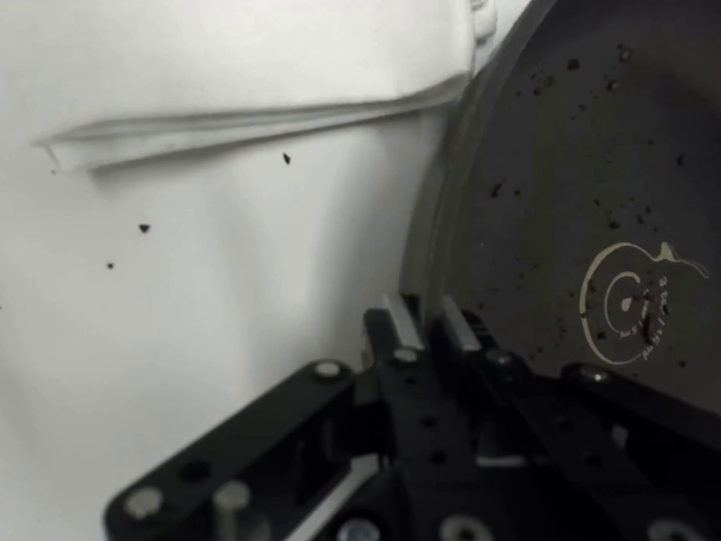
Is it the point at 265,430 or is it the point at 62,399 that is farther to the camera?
the point at 62,399

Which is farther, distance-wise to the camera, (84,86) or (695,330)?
(695,330)

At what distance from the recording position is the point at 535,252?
22.0 cm

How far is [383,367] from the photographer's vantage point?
4.97 inches

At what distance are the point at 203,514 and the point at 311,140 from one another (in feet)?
0.48

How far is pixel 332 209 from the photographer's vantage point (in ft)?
0.67

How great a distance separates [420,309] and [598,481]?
0.245ft

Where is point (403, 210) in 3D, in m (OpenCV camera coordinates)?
(0.017, -0.024, 0.219)

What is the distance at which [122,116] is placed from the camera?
15.2 cm

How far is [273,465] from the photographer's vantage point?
9.5cm

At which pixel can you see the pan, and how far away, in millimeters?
[532, 196], 216 millimeters

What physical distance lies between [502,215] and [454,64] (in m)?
0.06

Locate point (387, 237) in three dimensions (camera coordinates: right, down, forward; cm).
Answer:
(1.0, -1.3, 21.7)

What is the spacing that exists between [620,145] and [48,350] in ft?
0.74

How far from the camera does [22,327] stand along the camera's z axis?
162 mm

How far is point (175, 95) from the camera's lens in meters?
0.16

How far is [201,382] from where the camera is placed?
0.19 metres

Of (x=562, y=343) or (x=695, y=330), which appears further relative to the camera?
(x=695, y=330)
